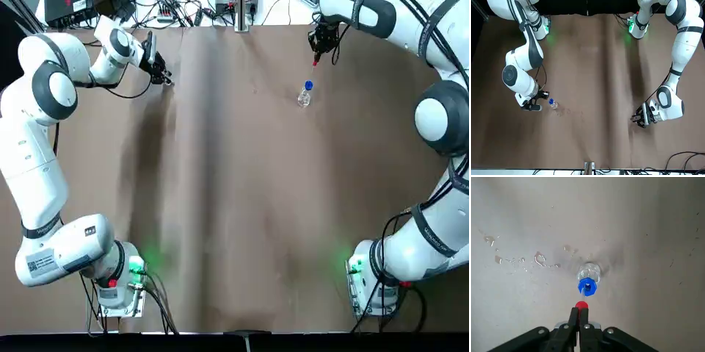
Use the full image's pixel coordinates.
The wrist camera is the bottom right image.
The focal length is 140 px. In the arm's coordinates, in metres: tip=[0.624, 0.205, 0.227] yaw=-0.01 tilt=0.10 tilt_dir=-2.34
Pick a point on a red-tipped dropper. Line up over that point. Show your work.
Red-tipped dropper: pixel (581, 304)
Where the gripper would land: (588, 282)
Offset right in the image ≈ 0.000 m
Offset up in the image ≈ 0.008 m, ignoring height (the point only appears below the landing spot because of the viewpoint)
Image right, in the arm's axes = (cos(yaw), sin(yaw)) = (cos(-0.01), sin(-0.01)) = (1.000, -0.010)
Image up, in the arm's axes = (-sin(yaw), cos(yaw)) = (0.010, 1.000)
Move = offset right * image right + offset up * image up = 0.000 * (1.000, -0.010) + 0.008 * (0.010, 1.000) = (0.000, 0.008) m
Target = tip + move = (0.624, 0.205) + (0.000, 0.008) = (0.624, 0.213) m
Distance to move = sqrt(0.000^2 + 0.008^2) = 0.008 m
Already lined up (within 0.02 m)? 0.008 < 0.02, so yes
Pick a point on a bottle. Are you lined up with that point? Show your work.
Bottle: pixel (588, 275)
Where the gripper would land: (588, 282)
Offset right in the image ≈ -0.001 m
Offset up in the image ≈ 0.008 m
Image right, in the arm's axes = (cos(yaw), sin(yaw)) = (cos(-0.01), sin(-0.01)) = (1.000, -0.010)
Image up, in the arm's axes = (-sin(yaw), cos(yaw)) = (0.010, 1.000)
Move = offset right * image right + offset up * image up = -0.001 * (1.000, -0.010) + 0.008 * (0.010, 1.000) = (-0.001, 0.008) m
Target = tip + move = (0.624, 0.205) + (-0.001, 0.008) = (0.623, 0.213) m
Distance to move = sqrt((-0.001)^2 + 0.008^2) = 0.008 m
Lined up (within 0.02 m)? 0.008 < 0.02, so yes
